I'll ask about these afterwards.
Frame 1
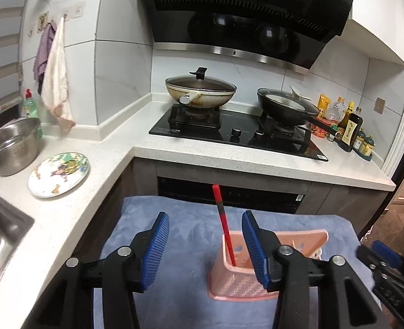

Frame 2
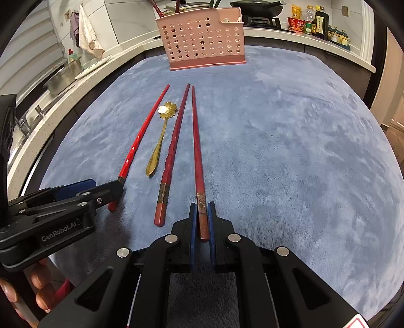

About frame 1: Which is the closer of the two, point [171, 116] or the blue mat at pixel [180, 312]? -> In the depth comparison of point [171, 116] and the blue mat at pixel [180, 312], the closer one is the blue mat at pixel [180, 312].
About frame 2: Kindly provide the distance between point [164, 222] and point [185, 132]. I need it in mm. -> The estimated distance from point [185, 132] to point [164, 222] is 107 millimeters.
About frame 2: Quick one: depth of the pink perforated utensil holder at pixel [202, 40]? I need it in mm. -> Measured from the camera, the pink perforated utensil holder at pixel [202, 40] is 252 millimeters away.
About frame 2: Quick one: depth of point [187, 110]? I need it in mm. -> Judging by eye, point [187, 110] is 209 millimeters from the camera.
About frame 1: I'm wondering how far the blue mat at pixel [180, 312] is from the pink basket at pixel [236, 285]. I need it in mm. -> The actual distance between the pink basket at pixel [236, 285] and the blue mat at pixel [180, 312] is close to 123 millimeters.
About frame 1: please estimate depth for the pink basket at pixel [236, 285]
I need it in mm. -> The depth of the pink basket at pixel [236, 285] is 232 millimeters.
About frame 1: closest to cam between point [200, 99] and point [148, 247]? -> Comparing point [200, 99] with point [148, 247], the nearer to the camera is point [148, 247].
